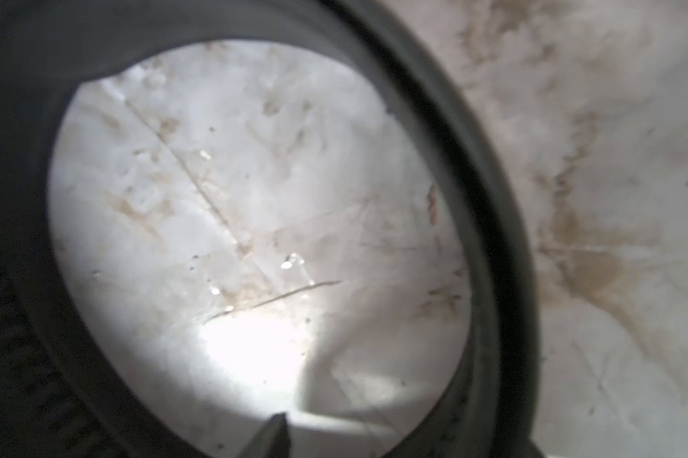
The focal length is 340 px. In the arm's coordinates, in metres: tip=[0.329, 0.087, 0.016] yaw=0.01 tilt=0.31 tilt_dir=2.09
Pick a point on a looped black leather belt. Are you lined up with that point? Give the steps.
Looped black leather belt: at (37, 17)
Spot straight below the gripper: (395, 418)
Offset right in the picture ≈ -0.078 m
Offset up in the picture ≈ 0.099 m
Picture right, in the arm's axes = (cos(yaw), sin(yaw)) = (cos(0.01), sin(0.01)) = (1.000, 0.010)
Picture up, in the arm's axes = (-sin(yaw), cos(yaw)) = (-0.010, 1.000)
Move = offset right · picture right + offset up · picture up = -0.078 · (1.000, 0.010) + 0.099 · (-0.010, 1.000) = (-0.079, 0.098) m
New position = tip + move = (0.329, 0.087) + (-0.079, 0.098) = (0.250, 0.185) m
Distance to move = √((-0.079)² + 0.098²) = 0.126 m
Lined up (within 0.02 m)? 0.126 ≥ 0.02, so no
